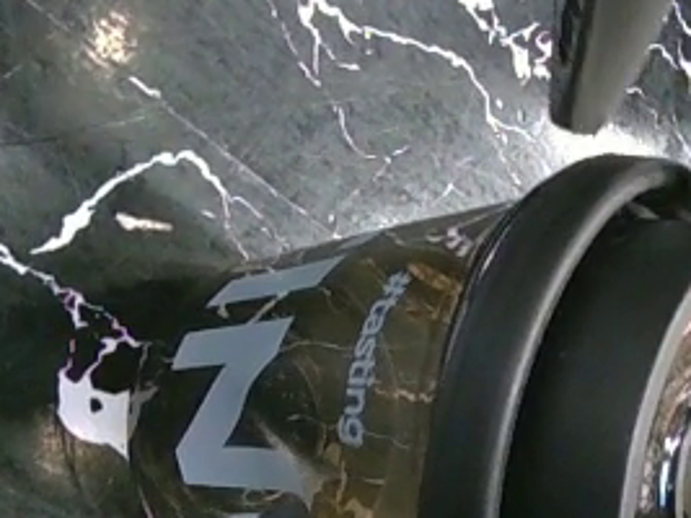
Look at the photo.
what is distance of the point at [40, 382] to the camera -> 0.183 metres.
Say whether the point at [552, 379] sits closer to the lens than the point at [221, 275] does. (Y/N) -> Y.
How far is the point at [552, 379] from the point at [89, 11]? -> 0.116 metres.
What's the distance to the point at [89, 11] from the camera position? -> 0.194 metres.
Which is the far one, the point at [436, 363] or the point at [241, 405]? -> The point at [241, 405].
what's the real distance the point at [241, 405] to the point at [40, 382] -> 0.041 metres.
